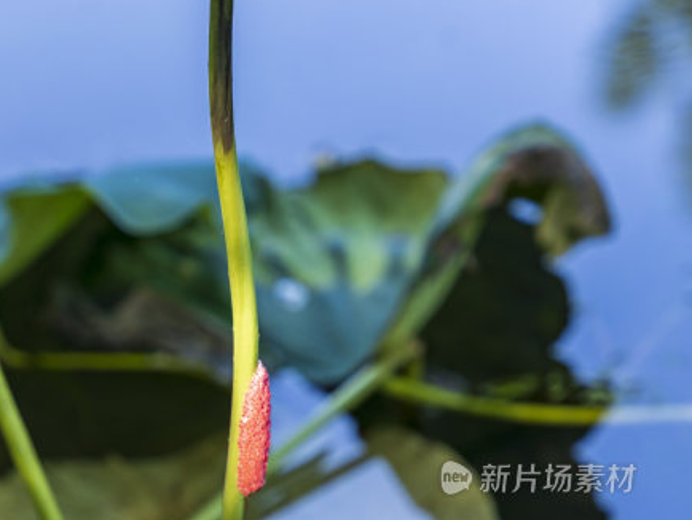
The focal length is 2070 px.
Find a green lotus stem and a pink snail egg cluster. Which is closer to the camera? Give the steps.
Green lotus stem: pixel (23, 439), depth: about 99.9 cm
Pink snail egg cluster: pixel (254, 433), depth: about 78.4 cm
Depths: 78.4 < 99.9
Closer to the camera: pink snail egg cluster
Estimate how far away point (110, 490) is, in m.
1.485
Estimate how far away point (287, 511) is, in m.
1.454
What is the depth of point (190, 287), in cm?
166.5
